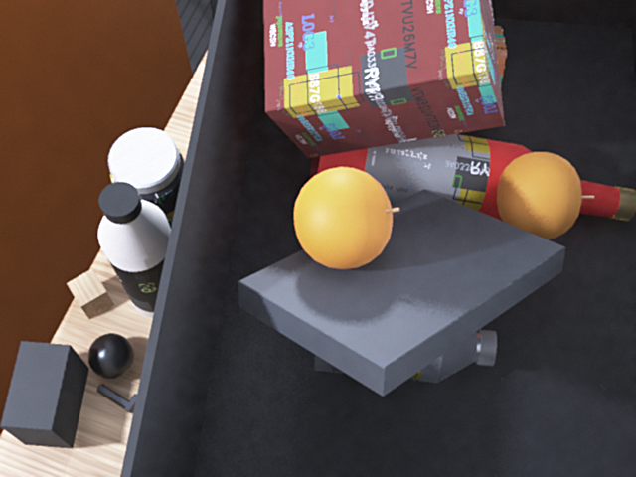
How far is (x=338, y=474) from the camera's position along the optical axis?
2.412 feet

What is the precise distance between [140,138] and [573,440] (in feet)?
1.502

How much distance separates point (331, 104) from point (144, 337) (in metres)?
0.288

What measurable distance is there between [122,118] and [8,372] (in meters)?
0.474

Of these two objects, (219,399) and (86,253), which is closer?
(219,399)

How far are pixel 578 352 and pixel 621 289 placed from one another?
77mm

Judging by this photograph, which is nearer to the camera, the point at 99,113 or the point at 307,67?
the point at 307,67

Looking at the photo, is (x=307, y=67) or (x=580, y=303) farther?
(x=580, y=303)

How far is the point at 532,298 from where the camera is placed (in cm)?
80.3

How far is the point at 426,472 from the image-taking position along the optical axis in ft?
2.411

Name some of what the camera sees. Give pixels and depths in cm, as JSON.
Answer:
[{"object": "bottle", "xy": [134, 242], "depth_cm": 67.9}, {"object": "block", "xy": [46, 395], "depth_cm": 70.5}]

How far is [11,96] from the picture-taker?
1.185 metres

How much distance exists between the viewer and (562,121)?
2.912 feet

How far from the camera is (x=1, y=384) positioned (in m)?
1.424

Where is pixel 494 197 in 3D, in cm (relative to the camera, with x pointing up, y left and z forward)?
(3.7, -15.7, 77.6)

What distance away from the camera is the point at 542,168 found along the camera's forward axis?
0.708 m

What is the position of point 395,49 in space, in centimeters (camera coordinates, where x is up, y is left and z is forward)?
(13.9, -5.7, 64.4)

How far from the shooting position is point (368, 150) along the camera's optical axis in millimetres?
759
